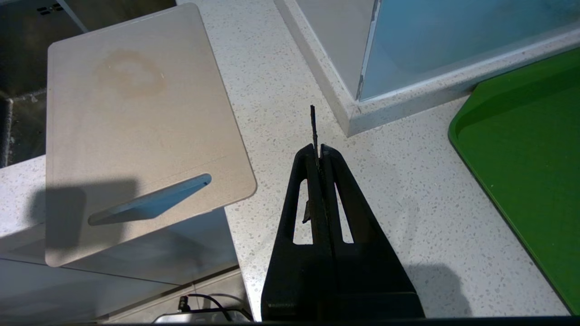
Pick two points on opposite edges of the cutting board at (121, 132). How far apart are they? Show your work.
Actual size ~ 24.6 cm
Edges: (46, 158), (227, 97)
Size in the image = sqrt((227 - 46)**2 + (158 - 97)**2) = 191 px
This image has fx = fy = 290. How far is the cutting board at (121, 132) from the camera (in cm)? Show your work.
Distance = focal length * actual size / size in the image = 290 * 24.6 / 191 = 37.4 cm
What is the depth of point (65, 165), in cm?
37.0
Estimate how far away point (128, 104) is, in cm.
41.4
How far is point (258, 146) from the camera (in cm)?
37.9
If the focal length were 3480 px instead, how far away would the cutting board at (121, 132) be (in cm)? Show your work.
Distance = focal length * actual size / size in the image = 3480 * 24.6 / 191 = 448.2 cm
